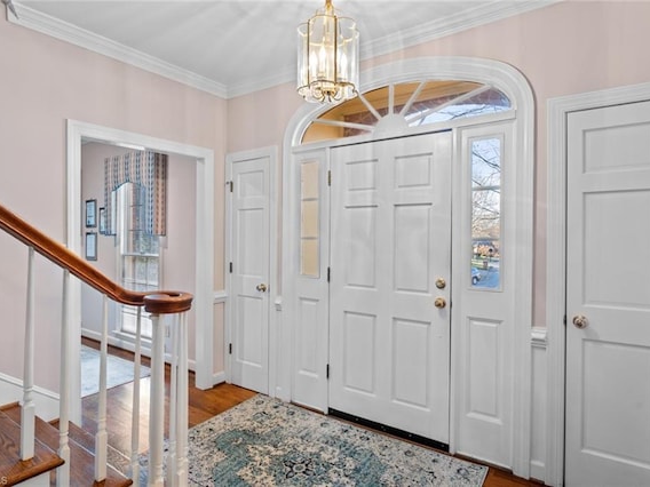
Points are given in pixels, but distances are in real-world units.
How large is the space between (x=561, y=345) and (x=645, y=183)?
938 mm

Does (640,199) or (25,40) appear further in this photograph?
(25,40)

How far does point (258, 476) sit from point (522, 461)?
1.52m

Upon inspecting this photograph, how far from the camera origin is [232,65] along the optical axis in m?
3.20

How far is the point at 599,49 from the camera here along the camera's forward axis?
2094 millimetres

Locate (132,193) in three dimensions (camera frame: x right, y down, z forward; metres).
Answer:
(-2.34, -0.60, 4.78)

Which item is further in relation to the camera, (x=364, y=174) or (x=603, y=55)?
(x=364, y=174)

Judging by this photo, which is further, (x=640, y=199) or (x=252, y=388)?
(x=252, y=388)

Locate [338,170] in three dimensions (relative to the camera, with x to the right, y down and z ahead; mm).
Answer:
(99, -551, 2992)

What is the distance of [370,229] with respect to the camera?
286cm

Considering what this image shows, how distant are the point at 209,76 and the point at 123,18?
3.05 feet

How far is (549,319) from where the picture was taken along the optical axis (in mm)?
2207

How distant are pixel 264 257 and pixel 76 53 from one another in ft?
6.52

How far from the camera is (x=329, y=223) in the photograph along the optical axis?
3051mm

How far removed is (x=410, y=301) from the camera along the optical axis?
269 centimetres

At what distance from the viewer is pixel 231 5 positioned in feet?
7.70

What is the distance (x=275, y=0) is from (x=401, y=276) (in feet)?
6.17

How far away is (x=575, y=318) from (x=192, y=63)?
321 cm

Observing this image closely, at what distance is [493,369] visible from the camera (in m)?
2.39

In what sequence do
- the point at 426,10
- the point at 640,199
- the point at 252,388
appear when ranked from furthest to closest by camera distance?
the point at 252,388, the point at 426,10, the point at 640,199

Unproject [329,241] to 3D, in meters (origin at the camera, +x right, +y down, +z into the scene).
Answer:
(0.03, -0.01, 3.06)

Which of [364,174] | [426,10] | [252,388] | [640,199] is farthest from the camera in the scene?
[252,388]

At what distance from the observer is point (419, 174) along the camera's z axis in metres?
2.64
